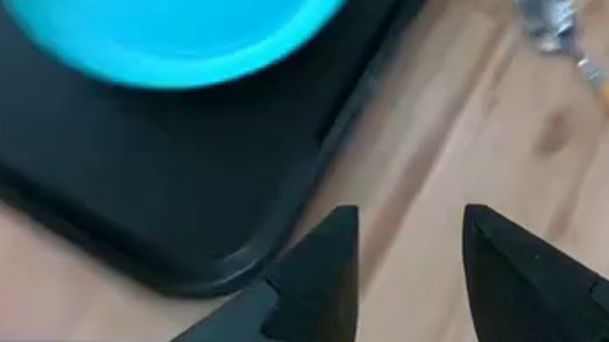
Along the camera's viewing axis, the point at [403, 179] is 38.4 cm out.
The distance between the camera and the point at [327, 179] comes out to 38.7 cm.
The estimated depth of the point at [405, 80] from the camera is 39.3 cm.
The estimated depth of the point at [47, 301] from the camera is 38.8 cm.
Along the camera's viewing axis, the point at [179, 158] is 39.3 cm out.
A straight line from the point at [47, 301] to the point at [387, 75] would be 27.1 cm long.
The vector from the point at [405, 80] to the point at [403, 179] has a length of 7.1 cm.
The point at [98, 207] lies at roughly 39.2 cm from the camera.
